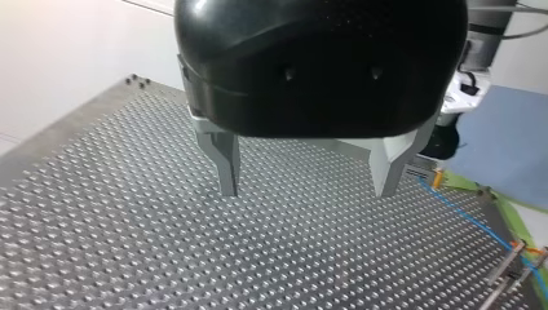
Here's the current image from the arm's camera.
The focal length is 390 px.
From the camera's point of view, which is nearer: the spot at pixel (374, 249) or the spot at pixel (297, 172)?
the spot at pixel (374, 249)

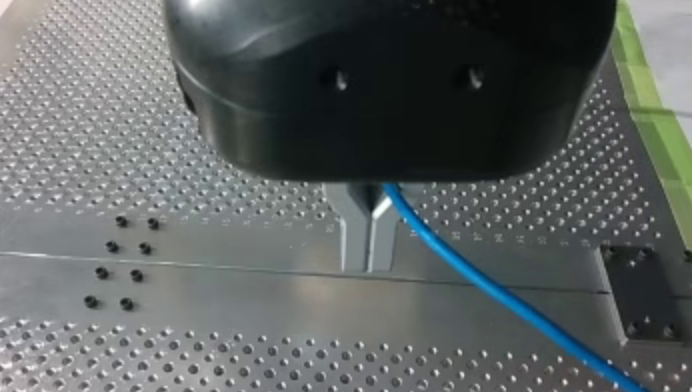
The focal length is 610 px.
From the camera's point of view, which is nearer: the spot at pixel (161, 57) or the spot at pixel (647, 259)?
the spot at pixel (647, 259)

